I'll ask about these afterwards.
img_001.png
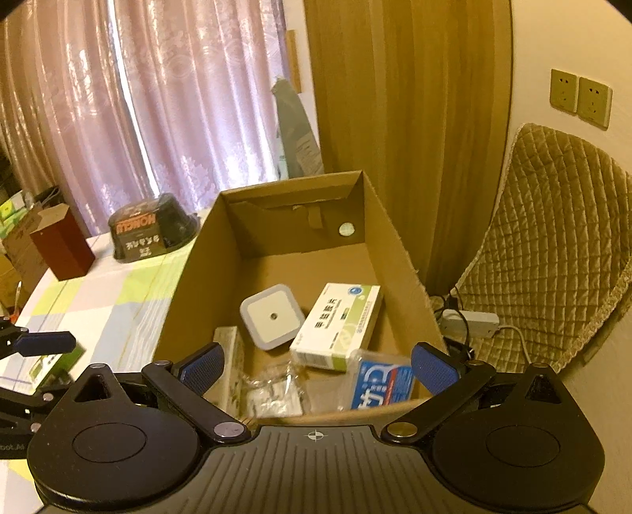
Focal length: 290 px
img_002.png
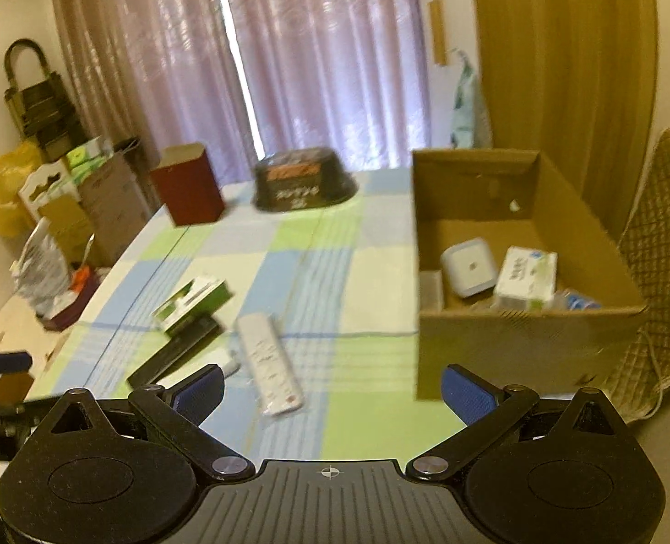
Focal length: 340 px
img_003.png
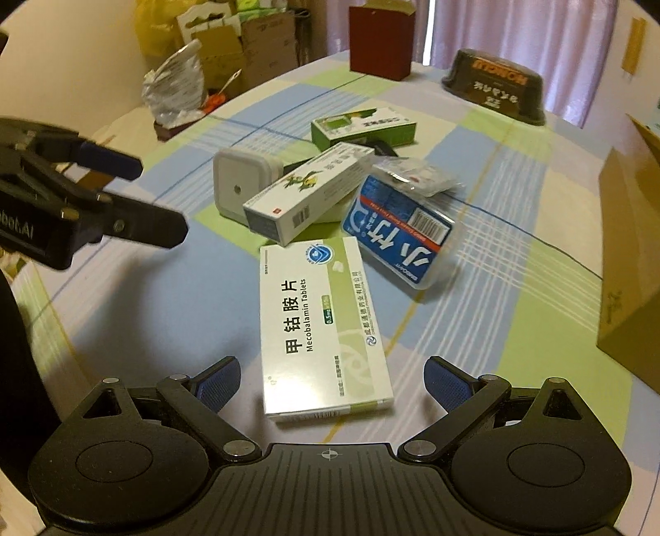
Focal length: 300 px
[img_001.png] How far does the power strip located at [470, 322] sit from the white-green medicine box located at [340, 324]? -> 48.6 centimeters
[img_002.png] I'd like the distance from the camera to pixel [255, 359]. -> 37.2 centimeters
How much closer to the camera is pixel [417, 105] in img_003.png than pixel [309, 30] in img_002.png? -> 78.7 centimeters
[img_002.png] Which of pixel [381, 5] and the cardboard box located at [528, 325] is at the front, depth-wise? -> the cardboard box located at [528, 325]
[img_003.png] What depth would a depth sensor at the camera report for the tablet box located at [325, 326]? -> 17.9 centimeters
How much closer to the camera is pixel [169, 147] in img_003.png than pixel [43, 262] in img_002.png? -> 54.8 centimeters
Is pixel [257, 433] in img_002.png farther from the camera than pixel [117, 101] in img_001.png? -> nope
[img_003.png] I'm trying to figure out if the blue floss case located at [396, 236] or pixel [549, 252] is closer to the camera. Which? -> the blue floss case located at [396, 236]
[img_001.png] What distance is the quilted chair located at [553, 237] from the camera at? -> 44.2 centimeters
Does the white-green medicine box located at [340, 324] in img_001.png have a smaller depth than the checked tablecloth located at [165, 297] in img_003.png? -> nope
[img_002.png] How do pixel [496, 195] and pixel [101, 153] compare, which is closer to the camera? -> pixel [496, 195]
